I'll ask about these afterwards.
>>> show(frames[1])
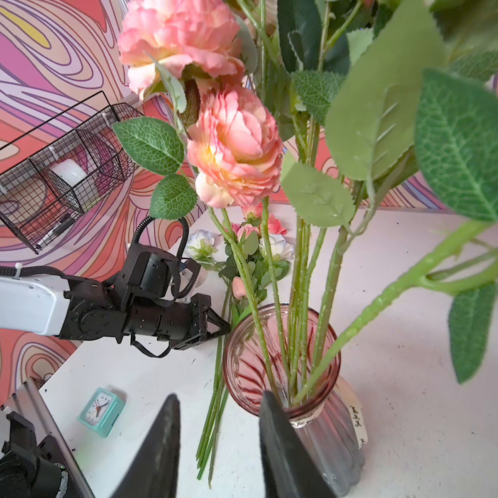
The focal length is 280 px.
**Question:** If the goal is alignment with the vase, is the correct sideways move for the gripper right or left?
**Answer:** right

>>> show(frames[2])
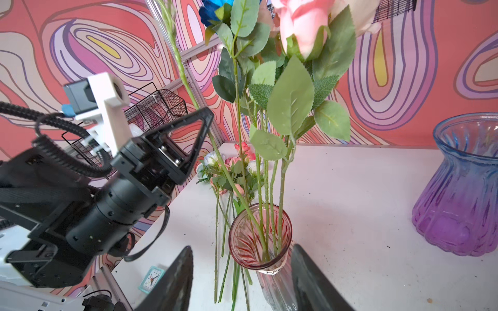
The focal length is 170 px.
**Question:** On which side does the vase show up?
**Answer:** right

